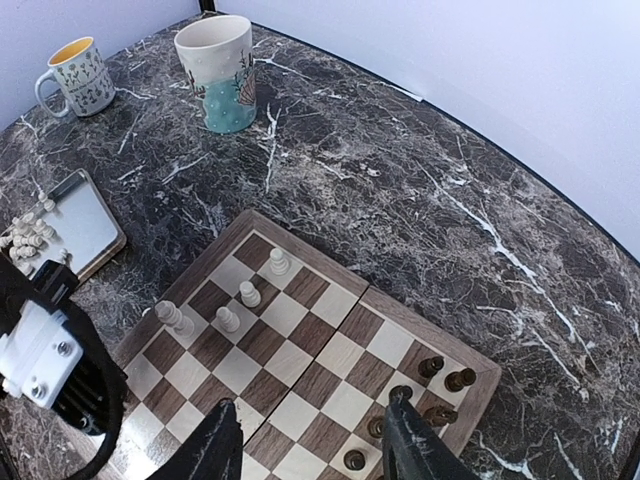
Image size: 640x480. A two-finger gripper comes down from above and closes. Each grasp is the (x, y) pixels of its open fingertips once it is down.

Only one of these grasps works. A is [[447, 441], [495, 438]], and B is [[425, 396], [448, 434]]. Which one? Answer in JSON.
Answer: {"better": "B", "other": "misses"}

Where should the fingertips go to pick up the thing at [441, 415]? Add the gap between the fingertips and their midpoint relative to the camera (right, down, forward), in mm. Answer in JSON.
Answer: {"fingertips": [[424, 436], [446, 399]], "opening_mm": 34, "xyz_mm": [95, 134, 225]}

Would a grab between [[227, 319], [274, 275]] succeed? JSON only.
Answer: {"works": false, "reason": "blocked"}

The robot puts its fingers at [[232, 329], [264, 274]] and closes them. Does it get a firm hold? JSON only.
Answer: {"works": false, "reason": "blocked"}

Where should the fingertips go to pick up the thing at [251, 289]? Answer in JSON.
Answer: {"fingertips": [[231, 307], [270, 289]]}

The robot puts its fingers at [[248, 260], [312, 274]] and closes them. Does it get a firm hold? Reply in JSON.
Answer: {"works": true}

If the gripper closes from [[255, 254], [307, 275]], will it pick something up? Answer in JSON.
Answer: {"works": true}

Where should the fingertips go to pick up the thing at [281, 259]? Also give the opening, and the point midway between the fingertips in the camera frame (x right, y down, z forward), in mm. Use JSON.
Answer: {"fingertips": [[278, 239], [279, 292]], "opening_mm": 52, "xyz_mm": [-28, 21, 299]}

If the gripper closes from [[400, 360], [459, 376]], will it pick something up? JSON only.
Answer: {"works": false, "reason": "blocked"}

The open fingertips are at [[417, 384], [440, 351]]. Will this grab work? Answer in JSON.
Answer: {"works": true}

